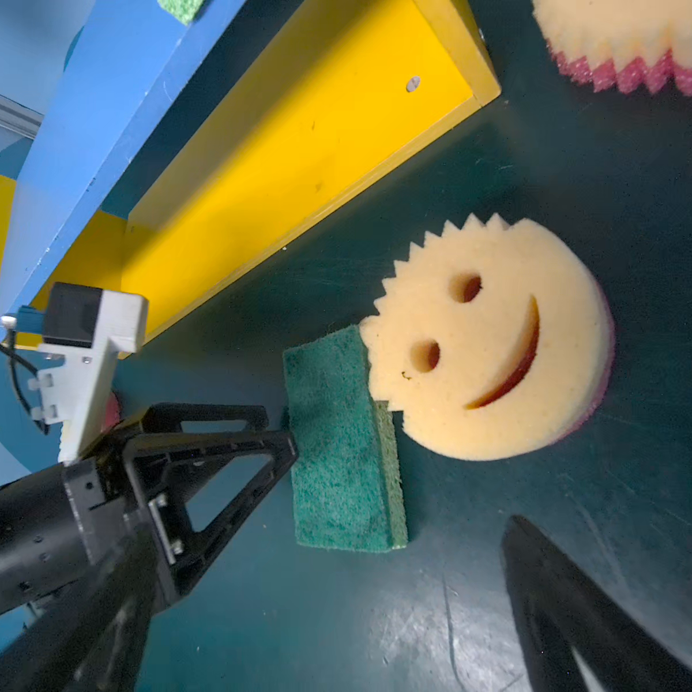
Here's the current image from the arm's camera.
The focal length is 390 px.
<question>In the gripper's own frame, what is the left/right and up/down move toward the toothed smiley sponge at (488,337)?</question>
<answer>Shift 0.07 metres right and 0.01 metres up.</answer>
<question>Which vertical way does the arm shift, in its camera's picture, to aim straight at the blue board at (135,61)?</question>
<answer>Nudge it up.</answer>
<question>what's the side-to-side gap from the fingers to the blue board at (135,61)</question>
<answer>0.10 metres left or so.</answer>
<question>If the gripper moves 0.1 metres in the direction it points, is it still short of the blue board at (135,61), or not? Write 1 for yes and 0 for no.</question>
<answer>1</answer>
